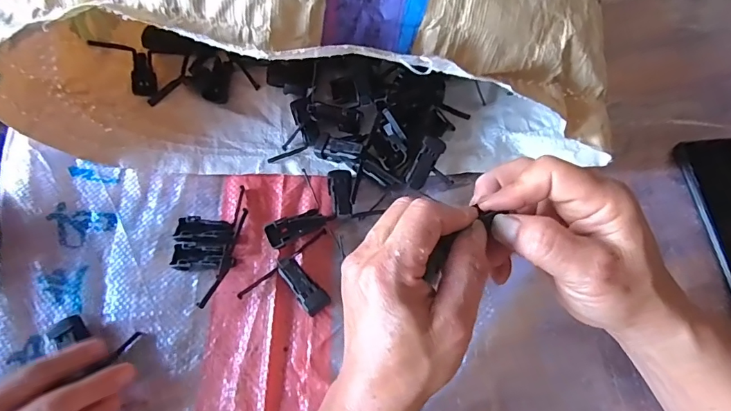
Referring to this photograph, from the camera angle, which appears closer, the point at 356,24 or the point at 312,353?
the point at 356,24

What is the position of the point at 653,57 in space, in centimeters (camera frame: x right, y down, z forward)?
(28.3, -14.6, 42.3)

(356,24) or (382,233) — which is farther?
(356,24)

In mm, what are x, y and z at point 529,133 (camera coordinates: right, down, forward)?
(145, -63, 379)

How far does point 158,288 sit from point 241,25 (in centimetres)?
21.0

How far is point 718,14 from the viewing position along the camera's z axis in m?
0.436

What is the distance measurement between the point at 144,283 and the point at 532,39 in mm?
344

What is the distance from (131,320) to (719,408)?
393 mm

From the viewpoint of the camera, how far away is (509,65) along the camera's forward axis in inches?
11.95

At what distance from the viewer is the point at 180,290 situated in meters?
0.338

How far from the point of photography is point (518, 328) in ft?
1.042

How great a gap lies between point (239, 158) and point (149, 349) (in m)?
0.168

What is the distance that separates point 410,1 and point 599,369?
28.8cm

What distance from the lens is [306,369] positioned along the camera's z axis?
314mm

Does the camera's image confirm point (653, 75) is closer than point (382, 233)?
No

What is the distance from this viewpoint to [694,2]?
44.0cm

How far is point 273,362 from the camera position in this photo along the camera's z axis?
0.314 m

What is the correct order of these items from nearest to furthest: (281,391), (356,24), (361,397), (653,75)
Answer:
(361,397), (356,24), (281,391), (653,75)

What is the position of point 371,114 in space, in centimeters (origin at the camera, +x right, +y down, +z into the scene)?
(0.5, -8.1, 38.2)

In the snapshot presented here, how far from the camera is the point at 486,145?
37.9 cm

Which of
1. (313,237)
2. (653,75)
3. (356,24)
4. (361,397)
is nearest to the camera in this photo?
(361,397)

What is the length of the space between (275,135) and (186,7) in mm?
141

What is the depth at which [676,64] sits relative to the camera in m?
0.418
